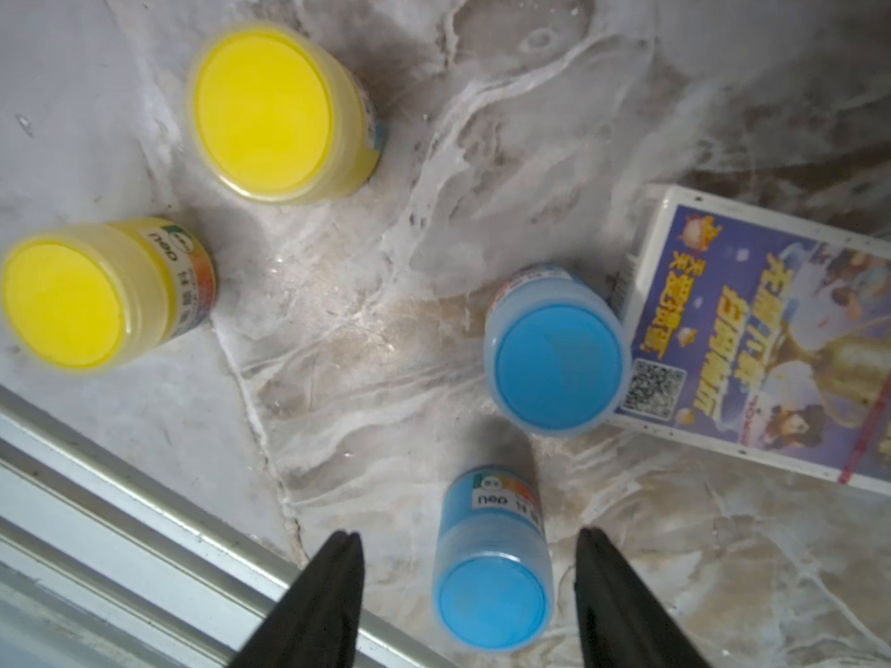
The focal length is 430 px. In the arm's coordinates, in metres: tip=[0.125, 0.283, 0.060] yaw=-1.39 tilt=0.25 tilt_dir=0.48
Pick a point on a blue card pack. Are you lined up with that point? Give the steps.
Blue card pack: pixel (810, 342)
Spot straight below the gripper: (483, 437)
Gap right in the image ≈ 0.084 m
Gap up in the image ≈ 0.038 m
Image right, in the arm's axes = (cos(yaw), sin(yaw)) = (cos(-1.39), sin(-1.39)) = (0.180, -0.984)
Image up, in the arm's axes = (-sin(yaw), cos(yaw)) = (0.984, 0.180)
Move = gap right · image right + gap up · image up = 0.084 · (0.180, -0.984) + 0.038 · (0.984, 0.180) = (0.053, -0.076) m
Goal = tip + move = (0.125, 0.283) + (0.053, -0.076) = (0.178, 0.207) m
Distance to move = √(0.053² + (-0.076)²) = 0.093 m
Lined up (within 0.02 m)? 0.093 ≥ 0.02, so no
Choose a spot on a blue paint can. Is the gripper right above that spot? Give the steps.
Blue paint can: pixel (492, 597)
Spot straight below the gripper: (483, 437)
Gap right in the image ≈ 0.004 m
Gap up in the image ≈ -0.026 m
Image right, in the arm's axes = (cos(yaw), sin(yaw)) = (cos(-1.39), sin(-1.39)) = (0.180, -0.984)
Image up, in the arm's axes = (-sin(yaw), cos(yaw)) = (0.984, 0.180)
Move = gap right · image right + gap up · image up = 0.004 · (0.180, -0.984) + (-0.026) · (0.984, 0.180) = (-0.025, -0.009) m
Goal = tip + move = (0.125, 0.283) + (-0.025, -0.009) = (0.100, 0.274) m
Distance to move = √((-0.025)² + (-0.009)²) = 0.027 m
Lined up (within 0.02 m)? 0.027 ≥ 0.02, so no
